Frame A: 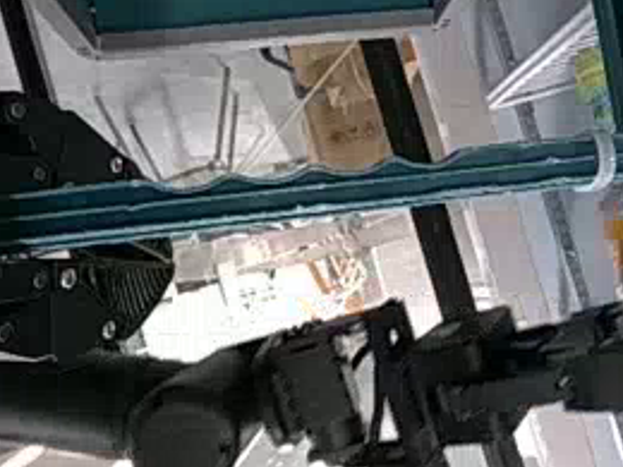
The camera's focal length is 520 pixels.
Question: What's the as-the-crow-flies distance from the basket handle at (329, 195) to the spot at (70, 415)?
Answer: 32.6 cm.

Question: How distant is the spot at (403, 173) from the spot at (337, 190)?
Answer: 2.2 cm.

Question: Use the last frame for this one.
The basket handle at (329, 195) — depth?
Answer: 15.5 cm.

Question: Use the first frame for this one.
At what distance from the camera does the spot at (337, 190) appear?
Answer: 15.6 cm.

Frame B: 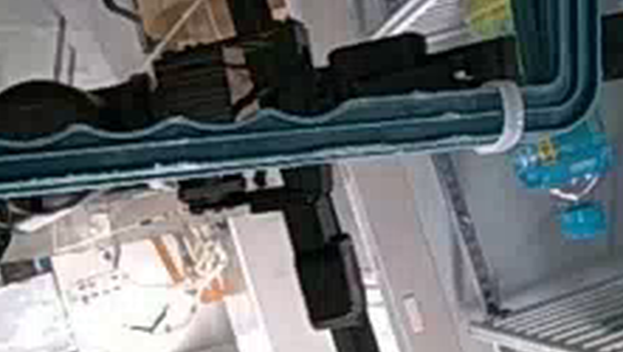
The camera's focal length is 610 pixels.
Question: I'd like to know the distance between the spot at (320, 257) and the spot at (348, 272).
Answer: 1.8 cm.

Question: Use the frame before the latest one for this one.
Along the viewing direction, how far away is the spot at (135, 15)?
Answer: 32.0 cm.

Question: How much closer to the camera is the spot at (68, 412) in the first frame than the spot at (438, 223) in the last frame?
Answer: 24.1 cm.

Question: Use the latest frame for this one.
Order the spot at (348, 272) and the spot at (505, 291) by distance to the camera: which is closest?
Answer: The spot at (348, 272).

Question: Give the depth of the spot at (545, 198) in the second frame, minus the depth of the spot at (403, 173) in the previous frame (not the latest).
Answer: 50.8 cm.

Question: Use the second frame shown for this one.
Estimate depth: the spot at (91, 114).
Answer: 33.1 cm.

